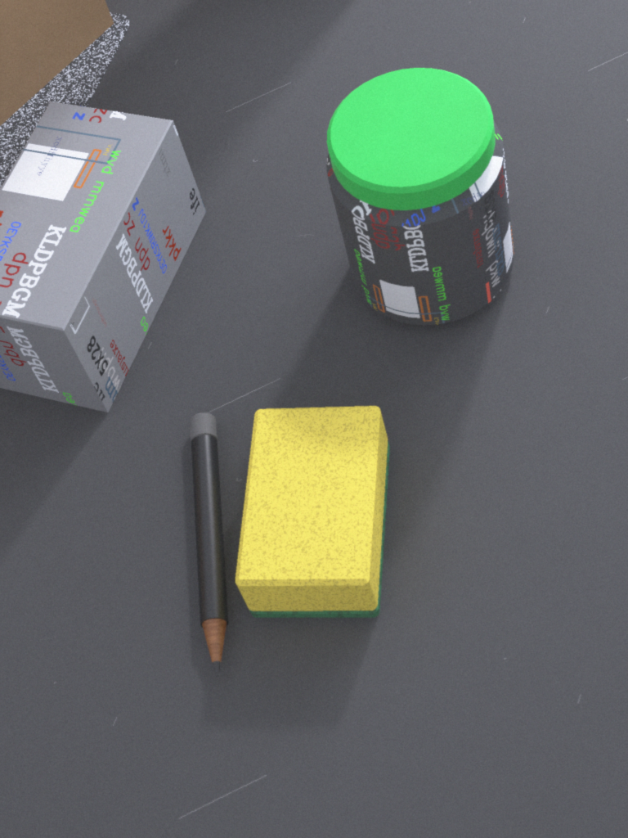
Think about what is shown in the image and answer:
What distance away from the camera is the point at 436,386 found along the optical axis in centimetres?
69.7

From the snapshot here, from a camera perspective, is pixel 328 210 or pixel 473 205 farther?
pixel 328 210

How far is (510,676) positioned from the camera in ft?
2.019

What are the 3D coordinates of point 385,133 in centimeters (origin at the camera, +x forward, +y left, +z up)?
(65.2, -3.1, 12.4)

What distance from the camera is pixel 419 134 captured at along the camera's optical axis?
648 mm

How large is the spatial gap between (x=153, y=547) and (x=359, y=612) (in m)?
0.104

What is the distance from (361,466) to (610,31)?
1.010 ft

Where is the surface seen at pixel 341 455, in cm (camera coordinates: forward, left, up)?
(64.6, -1.2, -1.6)

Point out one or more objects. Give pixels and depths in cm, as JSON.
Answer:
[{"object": "sponge", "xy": [315, 513], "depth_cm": 63.3}, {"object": "jar", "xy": [421, 195], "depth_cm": 63.6}]

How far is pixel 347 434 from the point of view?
65.1cm

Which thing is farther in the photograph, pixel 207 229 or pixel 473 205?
pixel 207 229

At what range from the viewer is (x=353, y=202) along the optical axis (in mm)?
657

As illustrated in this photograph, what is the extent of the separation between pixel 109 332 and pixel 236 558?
126 millimetres

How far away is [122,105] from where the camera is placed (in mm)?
833

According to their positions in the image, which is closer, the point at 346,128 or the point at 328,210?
the point at 346,128

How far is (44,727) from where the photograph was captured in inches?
25.20

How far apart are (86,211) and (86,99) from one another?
16.4 cm

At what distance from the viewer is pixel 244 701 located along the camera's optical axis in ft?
2.068
